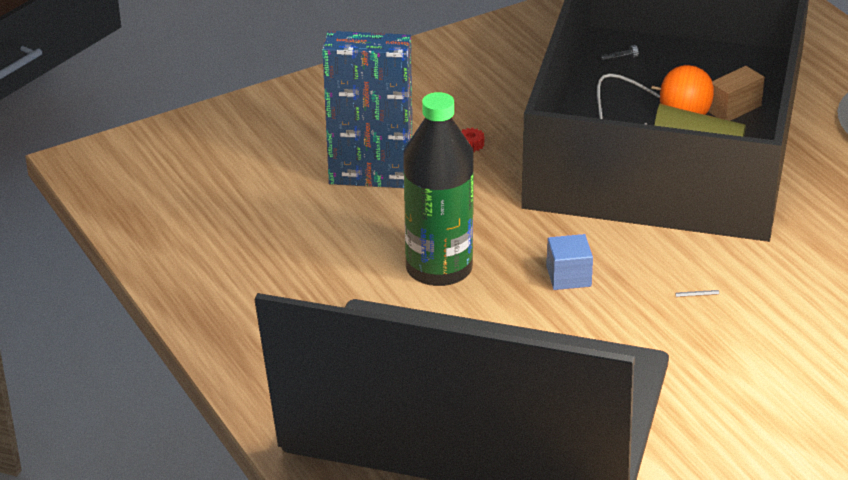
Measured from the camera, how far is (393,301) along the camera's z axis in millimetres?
2005

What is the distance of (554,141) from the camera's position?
206.4 centimetres

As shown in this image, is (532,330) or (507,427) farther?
(532,330)

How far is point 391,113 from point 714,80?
387mm

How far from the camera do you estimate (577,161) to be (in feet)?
6.798

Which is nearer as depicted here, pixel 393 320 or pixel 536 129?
pixel 393 320

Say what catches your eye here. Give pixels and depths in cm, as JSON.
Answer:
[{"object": "block", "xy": [737, 93], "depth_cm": 223.1}, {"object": "gear", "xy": [474, 138], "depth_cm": 220.7}]

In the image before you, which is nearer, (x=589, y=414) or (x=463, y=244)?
(x=589, y=414)

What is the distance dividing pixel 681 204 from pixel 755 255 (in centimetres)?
9.1

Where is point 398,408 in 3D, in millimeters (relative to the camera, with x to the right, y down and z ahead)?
(-22, 145, 1740)

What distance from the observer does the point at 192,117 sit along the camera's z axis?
2268 mm

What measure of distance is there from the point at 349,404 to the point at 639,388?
0.293 m

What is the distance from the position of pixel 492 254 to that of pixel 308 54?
5.634ft

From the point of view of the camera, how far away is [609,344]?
6.335ft

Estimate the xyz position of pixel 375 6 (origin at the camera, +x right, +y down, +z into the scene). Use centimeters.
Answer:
(-9.2, -44.5, 385.3)

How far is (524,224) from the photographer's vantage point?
2.103 meters

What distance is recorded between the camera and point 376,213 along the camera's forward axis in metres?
2.121

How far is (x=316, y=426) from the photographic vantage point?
1790 millimetres
